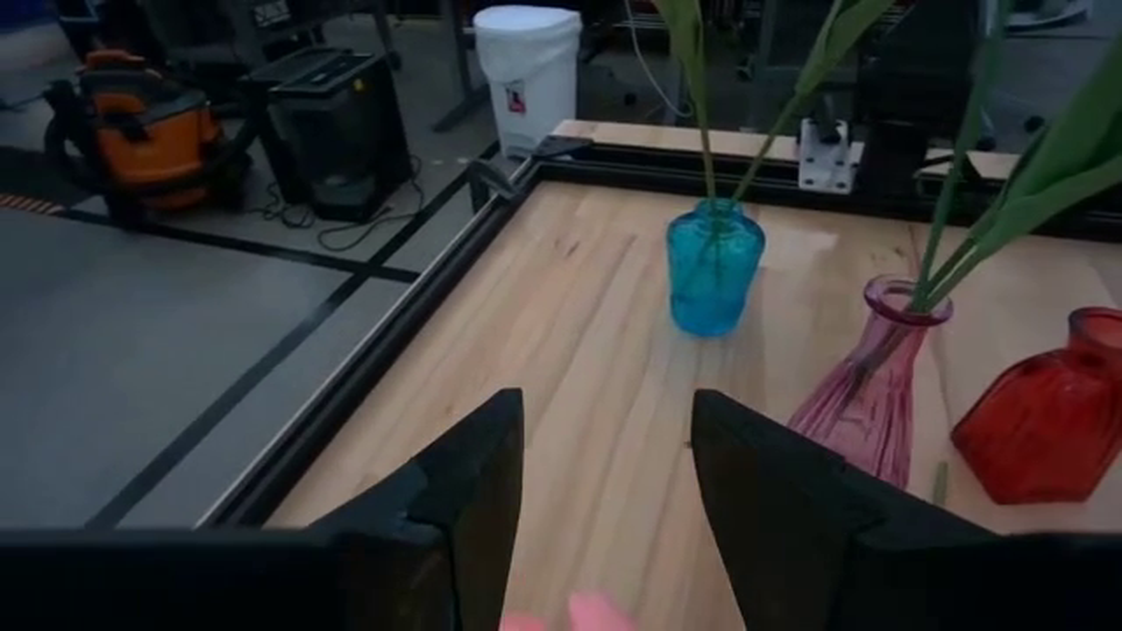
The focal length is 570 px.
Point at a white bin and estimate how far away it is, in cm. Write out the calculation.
Location: (525, 77)
Edge pixels: (486, 82), (577, 82)
Size in pixels = 577 − 486 = 91 px
Real size ≈ 39.3 cm
Distance = focal length × real size ÷ size in pixels = 570 × 39.3 ÷ 91 = 246.2 cm
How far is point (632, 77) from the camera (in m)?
3.330
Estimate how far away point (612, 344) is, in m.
0.444
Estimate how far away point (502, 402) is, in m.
0.099
